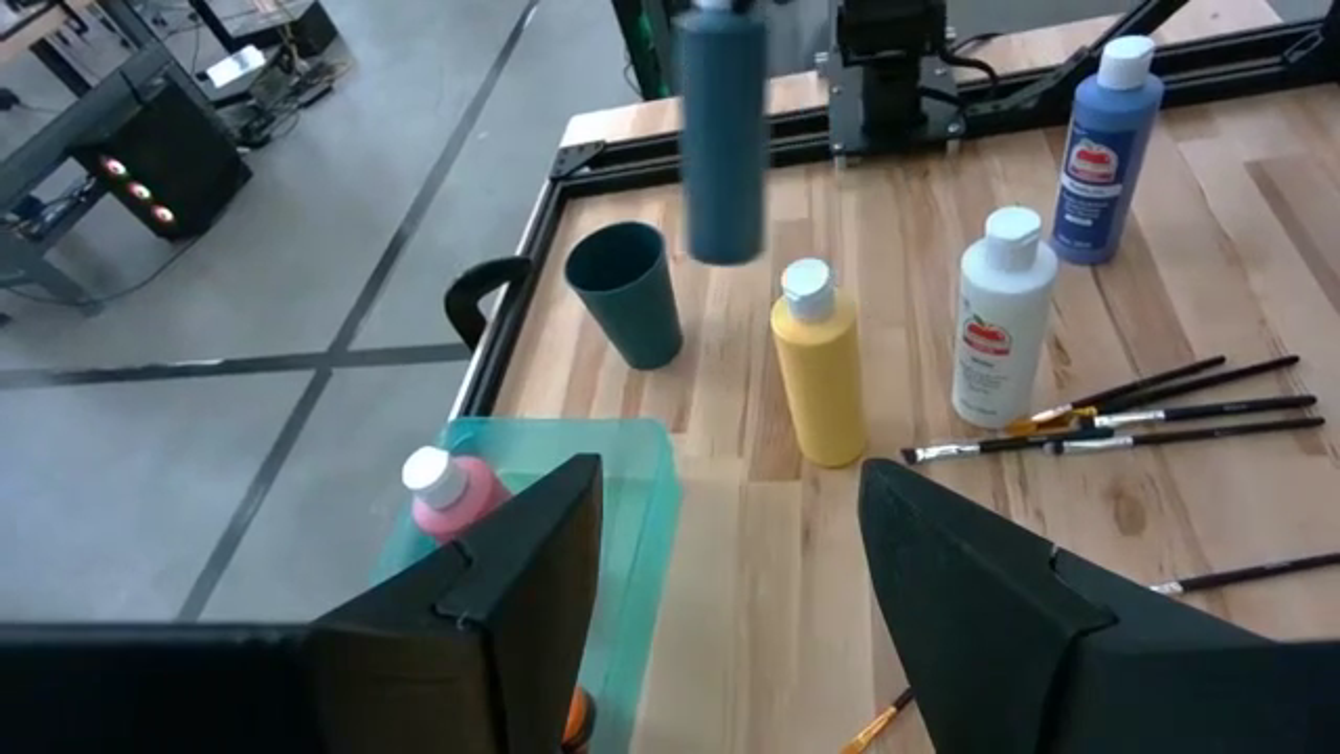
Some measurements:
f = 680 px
will need to grip the dark round cup @ (631, 296), how wide is it
Report lengths in centimetres. Number only.
6.9
depth of the grey-blue paint bottle @ (727, 130)
Report lengths in centimetres. Number only.
36.2
How far is the dark round cup @ (631, 296) from where the picture was taken? Report lengths in centimetres. Number only.
50.7
What is the longest measurement of the dark round cup @ (631, 296)? Report lengths in centimetres. Number only.
11.9
